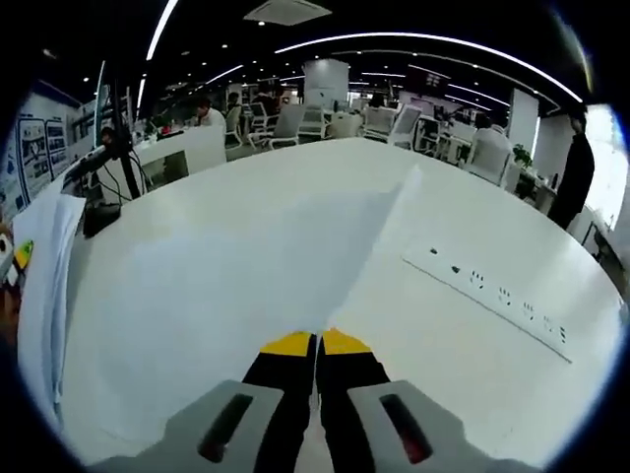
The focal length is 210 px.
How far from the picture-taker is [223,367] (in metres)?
0.11

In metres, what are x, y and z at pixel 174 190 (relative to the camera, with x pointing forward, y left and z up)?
(0.337, 0.280, 0.096)

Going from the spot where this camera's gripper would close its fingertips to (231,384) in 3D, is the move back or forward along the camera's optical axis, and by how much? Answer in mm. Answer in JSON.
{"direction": "back", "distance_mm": 71}

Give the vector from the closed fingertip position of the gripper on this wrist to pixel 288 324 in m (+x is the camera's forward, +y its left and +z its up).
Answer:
(0.013, 0.030, -0.007)

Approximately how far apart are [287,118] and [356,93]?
11.006 ft

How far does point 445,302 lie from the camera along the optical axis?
154mm

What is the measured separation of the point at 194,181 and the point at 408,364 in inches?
17.90

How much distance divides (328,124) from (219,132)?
1915 mm

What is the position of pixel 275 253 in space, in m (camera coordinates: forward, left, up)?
(0.202, 0.040, -0.015)

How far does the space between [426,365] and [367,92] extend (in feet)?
17.75

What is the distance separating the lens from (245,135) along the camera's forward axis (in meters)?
2.49

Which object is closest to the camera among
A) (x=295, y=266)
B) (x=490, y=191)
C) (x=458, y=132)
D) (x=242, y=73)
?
(x=295, y=266)

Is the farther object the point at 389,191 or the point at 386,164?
the point at 386,164

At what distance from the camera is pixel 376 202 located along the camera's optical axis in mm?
298

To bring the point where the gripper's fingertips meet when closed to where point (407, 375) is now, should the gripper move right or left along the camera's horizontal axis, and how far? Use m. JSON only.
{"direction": "right", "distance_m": 0.050}

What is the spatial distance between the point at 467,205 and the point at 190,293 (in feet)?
1.48

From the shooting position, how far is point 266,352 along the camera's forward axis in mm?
86

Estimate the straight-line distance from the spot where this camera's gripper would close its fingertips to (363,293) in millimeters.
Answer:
48

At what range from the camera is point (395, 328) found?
13.7 centimetres

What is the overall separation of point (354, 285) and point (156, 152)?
188.1 cm

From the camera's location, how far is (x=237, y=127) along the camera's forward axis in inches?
92.23

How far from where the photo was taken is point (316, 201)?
29.1cm

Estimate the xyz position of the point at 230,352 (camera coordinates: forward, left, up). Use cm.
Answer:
(11.8, 5.8, -7.8)

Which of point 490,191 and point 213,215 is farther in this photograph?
point 490,191

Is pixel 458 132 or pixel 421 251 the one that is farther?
pixel 458 132

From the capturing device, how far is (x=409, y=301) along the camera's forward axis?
0.516 feet

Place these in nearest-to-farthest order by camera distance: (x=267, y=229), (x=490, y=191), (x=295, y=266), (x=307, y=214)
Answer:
(x=295, y=266) < (x=267, y=229) < (x=307, y=214) < (x=490, y=191)
